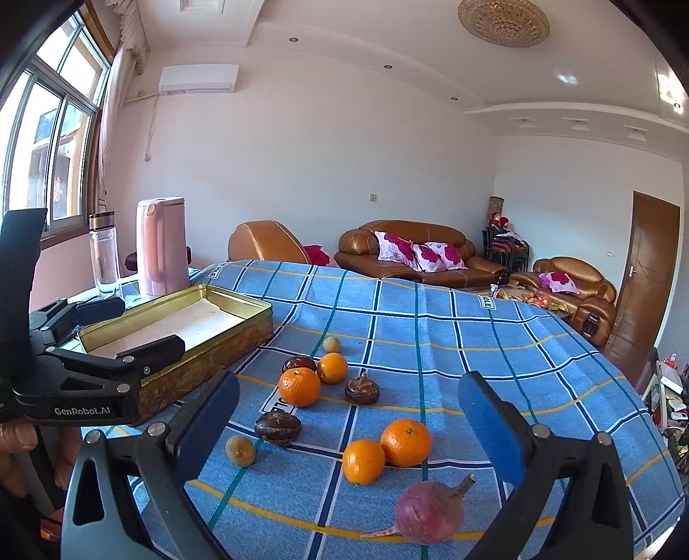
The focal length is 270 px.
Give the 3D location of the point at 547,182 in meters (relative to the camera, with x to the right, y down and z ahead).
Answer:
(3.174, -1.802, 2.997)

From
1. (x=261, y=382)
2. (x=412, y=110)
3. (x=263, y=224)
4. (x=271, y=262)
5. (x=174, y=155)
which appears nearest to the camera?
(x=261, y=382)

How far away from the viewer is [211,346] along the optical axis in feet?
0.948

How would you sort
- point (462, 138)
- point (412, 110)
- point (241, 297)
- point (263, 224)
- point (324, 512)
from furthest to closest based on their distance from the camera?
point (462, 138) > point (412, 110) > point (263, 224) > point (241, 297) > point (324, 512)

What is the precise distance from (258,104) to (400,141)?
1.781 m

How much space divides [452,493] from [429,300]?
1.331ft

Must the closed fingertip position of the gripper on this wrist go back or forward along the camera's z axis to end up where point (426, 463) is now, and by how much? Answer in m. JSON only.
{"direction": "forward", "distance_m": 0.075}

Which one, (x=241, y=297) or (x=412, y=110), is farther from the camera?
(x=412, y=110)

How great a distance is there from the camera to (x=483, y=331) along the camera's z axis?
44.1cm

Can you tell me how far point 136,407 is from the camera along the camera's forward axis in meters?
0.087

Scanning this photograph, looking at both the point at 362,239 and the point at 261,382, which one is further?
the point at 362,239

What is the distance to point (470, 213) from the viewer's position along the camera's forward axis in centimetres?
380.2

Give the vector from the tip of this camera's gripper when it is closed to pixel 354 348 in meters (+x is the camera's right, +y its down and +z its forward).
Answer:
(0.009, 0.044, 0.274)

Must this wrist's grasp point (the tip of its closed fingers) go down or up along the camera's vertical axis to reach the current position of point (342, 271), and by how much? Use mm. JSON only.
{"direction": "up", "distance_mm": 91}

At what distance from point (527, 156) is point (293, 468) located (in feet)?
16.299

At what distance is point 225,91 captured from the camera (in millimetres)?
1782

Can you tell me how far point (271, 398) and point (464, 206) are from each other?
4.227 m

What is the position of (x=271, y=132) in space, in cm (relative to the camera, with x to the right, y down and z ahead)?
(-76.8, -165.0, 221.6)

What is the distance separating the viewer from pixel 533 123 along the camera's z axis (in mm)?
2600

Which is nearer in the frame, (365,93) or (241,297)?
(241,297)

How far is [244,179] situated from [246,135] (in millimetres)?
464

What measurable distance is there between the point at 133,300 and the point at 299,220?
2.359 metres

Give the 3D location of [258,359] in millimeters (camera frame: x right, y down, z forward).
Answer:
(-124, 88, 349)

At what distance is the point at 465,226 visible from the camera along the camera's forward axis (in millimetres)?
3819

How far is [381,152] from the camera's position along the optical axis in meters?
2.826

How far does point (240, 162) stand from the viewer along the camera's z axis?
7.202ft

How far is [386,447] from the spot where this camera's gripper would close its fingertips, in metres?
0.123
